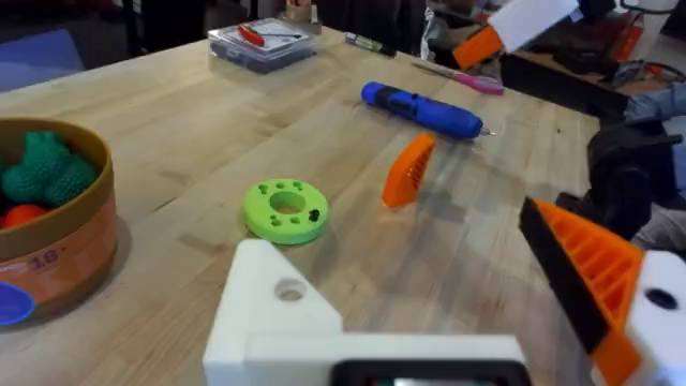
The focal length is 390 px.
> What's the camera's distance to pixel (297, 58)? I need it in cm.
77.7cm
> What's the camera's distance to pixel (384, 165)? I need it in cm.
53.5cm
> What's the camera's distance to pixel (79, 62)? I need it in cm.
146.3cm
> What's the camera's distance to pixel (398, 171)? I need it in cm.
43.7cm
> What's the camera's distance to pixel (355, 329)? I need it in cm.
32.5cm
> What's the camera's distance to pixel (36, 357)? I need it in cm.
26.5cm
